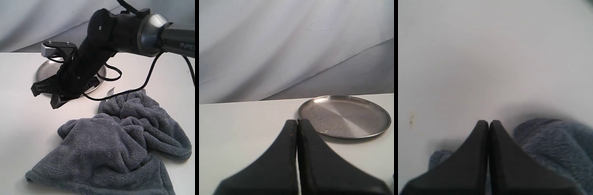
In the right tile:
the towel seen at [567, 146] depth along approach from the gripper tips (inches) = 1.7
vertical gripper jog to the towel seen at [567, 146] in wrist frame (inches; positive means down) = +1.3
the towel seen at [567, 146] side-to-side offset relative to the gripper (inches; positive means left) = -2.7
